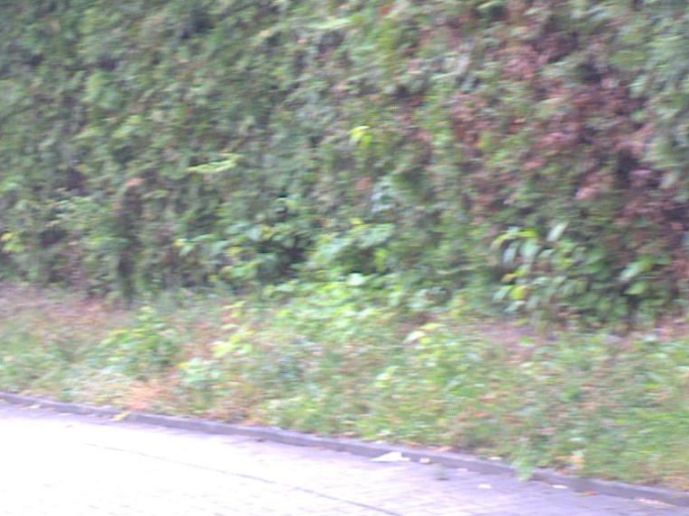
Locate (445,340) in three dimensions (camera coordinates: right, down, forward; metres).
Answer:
(0.48, 0.39, 14.57)

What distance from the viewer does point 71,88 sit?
63.4ft

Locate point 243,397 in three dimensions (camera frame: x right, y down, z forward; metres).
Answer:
(-0.50, 0.69, 15.31)

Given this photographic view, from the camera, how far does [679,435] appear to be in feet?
37.2

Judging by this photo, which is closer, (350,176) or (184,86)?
(350,176)

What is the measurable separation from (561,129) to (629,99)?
51cm

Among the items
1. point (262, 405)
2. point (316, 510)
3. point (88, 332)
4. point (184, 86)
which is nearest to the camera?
point (316, 510)

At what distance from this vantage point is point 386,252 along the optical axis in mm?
15220

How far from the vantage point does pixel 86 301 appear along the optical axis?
1960 cm

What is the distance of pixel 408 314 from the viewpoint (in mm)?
15088

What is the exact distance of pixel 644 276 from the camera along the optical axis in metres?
12.7

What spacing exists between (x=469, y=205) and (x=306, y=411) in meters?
1.33

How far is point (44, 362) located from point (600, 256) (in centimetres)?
676

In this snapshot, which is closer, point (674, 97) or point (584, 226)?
point (674, 97)

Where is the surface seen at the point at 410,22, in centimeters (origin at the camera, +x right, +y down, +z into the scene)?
(31, -109, 1446)

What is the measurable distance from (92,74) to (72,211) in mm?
1038

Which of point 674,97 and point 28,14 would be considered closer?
point 674,97

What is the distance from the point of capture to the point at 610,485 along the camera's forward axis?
1129cm

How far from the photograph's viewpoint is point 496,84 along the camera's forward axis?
44.4 ft

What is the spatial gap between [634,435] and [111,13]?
810cm

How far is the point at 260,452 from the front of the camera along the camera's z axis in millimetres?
14296

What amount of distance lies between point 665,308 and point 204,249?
5602 millimetres

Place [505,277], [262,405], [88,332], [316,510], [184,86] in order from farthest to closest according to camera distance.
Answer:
[88,332], [184,86], [262,405], [505,277], [316,510]
